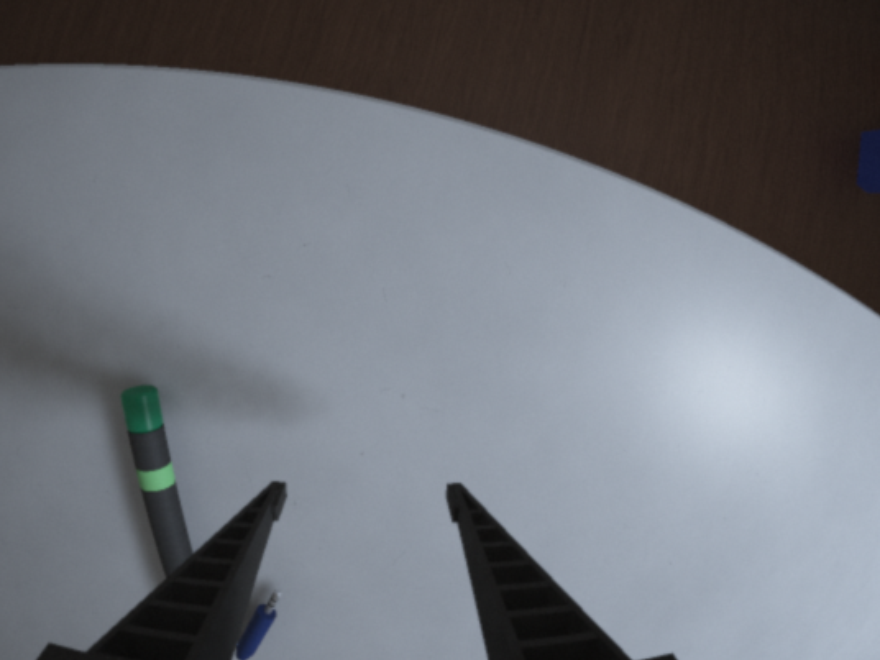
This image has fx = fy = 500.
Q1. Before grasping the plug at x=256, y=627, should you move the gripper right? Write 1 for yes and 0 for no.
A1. 0

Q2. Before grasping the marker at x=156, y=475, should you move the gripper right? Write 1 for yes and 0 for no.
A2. 0

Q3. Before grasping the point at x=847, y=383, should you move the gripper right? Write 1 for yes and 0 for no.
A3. 1

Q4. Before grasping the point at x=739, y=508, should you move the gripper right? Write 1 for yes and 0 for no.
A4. 1

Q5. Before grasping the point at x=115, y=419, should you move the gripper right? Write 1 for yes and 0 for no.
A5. 0

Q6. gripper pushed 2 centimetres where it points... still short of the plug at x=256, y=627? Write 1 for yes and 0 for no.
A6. 1

